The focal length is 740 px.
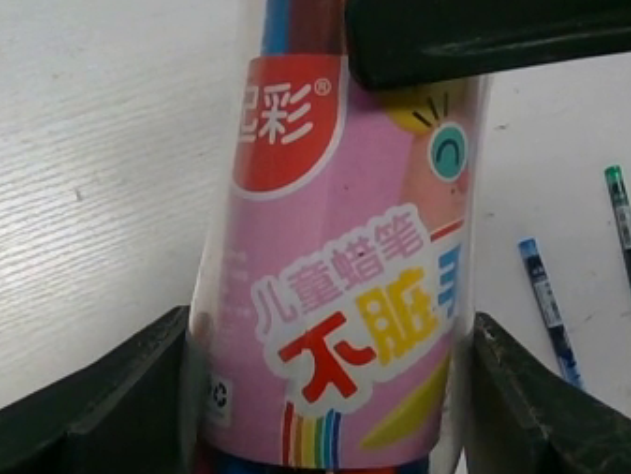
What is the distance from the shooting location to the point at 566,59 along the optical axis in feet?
0.326

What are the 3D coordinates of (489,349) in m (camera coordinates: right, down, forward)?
(0.028, 0.018, 0.117)

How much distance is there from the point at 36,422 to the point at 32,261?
0.965 feet

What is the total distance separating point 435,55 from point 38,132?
0.323 meters

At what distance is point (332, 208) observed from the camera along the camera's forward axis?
10.6cm

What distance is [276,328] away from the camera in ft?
0.354

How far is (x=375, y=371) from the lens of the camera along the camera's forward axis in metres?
0.108

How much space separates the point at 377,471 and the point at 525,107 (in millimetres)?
425

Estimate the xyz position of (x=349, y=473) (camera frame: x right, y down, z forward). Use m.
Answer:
(0.005, 0.035, 0.109)

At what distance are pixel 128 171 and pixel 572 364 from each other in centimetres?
29.5

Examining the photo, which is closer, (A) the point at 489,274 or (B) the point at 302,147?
(B) the point at 302,147

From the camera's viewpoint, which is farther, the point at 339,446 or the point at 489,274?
the point at 489,274

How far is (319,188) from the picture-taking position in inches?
4.17

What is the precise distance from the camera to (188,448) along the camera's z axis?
0.406 feet

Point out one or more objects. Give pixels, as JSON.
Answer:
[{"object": "clear pink-capped crayon tube", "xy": [332, 349]}]

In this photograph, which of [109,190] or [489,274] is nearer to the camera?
[109,190]

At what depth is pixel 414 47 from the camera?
0.096m

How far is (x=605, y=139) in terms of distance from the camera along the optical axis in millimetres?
514
